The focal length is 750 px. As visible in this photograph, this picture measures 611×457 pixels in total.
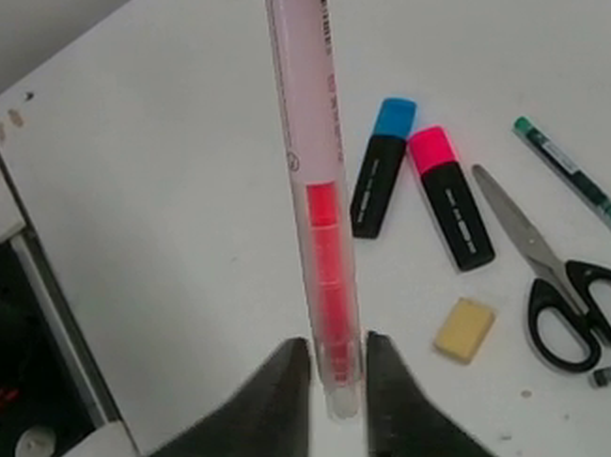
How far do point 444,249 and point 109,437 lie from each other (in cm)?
24.2

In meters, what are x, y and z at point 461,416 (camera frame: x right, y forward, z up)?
(0.086, 0.401, -0.104)

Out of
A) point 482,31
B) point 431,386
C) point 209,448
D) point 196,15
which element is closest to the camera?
point 209,448

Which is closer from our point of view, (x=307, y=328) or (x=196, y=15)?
(x=307, y=328)

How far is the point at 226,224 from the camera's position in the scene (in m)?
0.531

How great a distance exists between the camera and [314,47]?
139 mm

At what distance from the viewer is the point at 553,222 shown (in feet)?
1.443

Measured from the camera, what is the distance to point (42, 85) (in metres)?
0.690

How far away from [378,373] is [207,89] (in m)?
0.518

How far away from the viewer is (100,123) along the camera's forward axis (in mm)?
636

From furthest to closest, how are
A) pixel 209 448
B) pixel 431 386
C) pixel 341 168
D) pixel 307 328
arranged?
pixel 307 328 > pixel 431 386 > pixel 341 168 > pixel 209 448

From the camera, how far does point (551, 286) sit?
0.413 m

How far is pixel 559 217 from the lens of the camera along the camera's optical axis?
44.0 centimetres

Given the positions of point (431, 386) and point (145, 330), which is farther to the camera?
point (145, 330)

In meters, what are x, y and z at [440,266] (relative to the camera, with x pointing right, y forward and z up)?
(0.084, 0.453, -0.023)

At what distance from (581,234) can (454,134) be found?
116 mm

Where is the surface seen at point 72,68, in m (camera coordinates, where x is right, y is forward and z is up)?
(-0.207, 0.687, 0.142)

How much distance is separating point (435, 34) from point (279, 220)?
0.184m

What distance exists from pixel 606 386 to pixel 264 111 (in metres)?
0.322

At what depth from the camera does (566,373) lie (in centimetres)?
39.1

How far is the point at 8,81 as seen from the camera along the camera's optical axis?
76.0 cm

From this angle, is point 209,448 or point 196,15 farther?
point 196,15

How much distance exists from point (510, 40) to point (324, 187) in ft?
1.406
